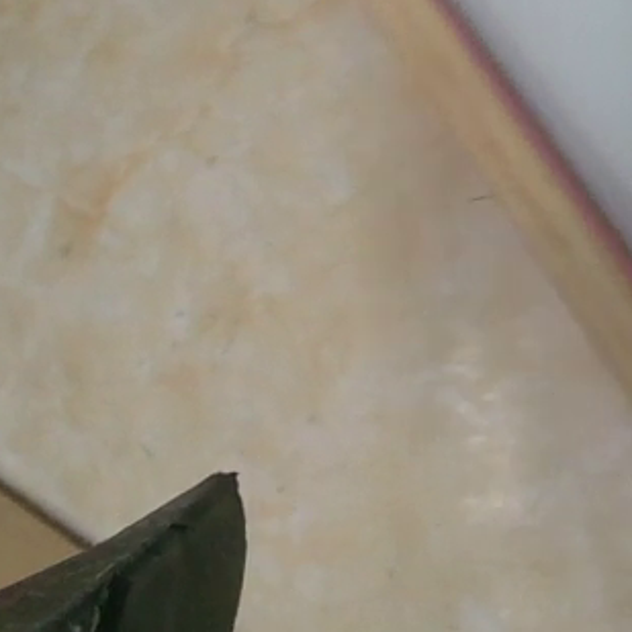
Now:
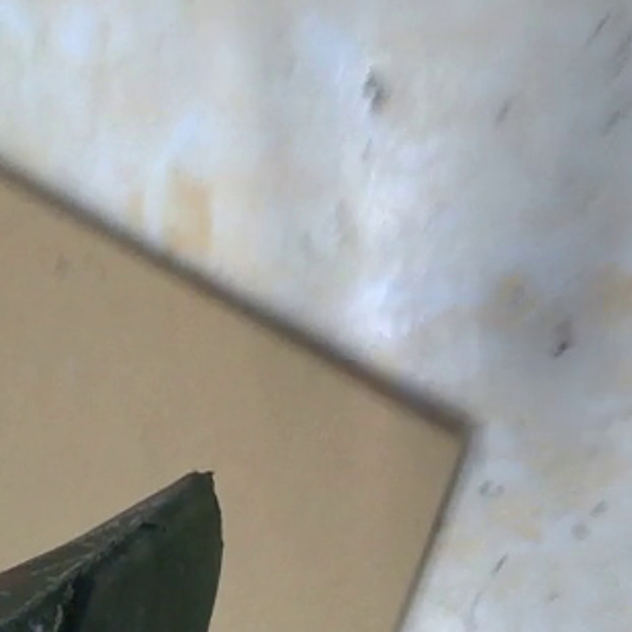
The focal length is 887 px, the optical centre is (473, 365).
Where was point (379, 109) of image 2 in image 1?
out of view
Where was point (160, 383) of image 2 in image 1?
out of view
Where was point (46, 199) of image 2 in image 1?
out of view
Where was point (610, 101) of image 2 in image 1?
out of view
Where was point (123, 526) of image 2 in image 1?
on the gripper
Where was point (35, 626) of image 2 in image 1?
on the gripper
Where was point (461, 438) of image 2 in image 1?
out of view
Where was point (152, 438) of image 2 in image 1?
out of view
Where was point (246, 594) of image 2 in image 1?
out of view
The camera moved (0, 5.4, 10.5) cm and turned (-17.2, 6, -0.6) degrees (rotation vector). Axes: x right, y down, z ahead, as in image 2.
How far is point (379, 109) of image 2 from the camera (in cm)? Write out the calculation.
In image 1: out of view, so can't triangulate
Depth ≈ 16.2 cm
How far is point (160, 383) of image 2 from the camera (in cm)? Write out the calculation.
In image 1: out of view, so can't triangulate
Depth ≈ 21.7 cm
